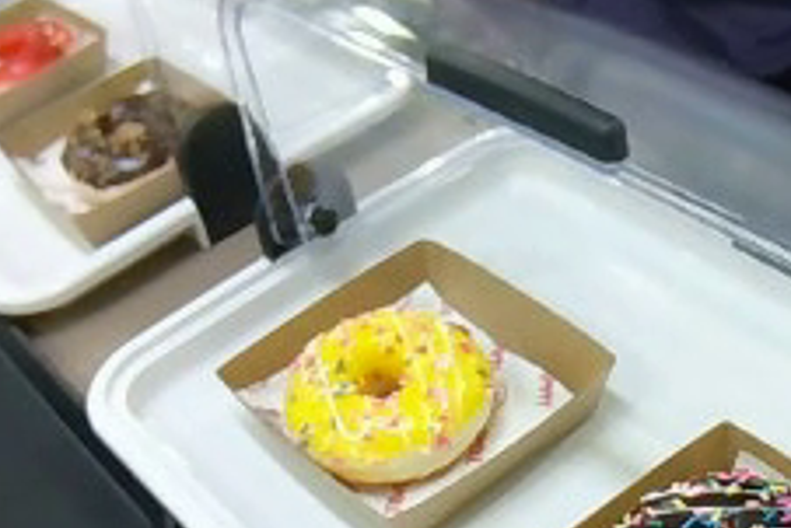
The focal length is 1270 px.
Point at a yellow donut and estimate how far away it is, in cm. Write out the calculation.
Pixel: (393, 393)
Opposite edges: (288, 396), (491, 396)
Size in the image = 491 − 288 = 203 px
Physical size ≈ 9.2 cm
Distance = focal length × physical size ÷ size in the image = 1270 × 9.2 ÷ 203 = 57.6 cm
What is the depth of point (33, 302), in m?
0.653
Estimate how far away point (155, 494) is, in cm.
54.0
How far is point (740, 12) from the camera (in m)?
0.782
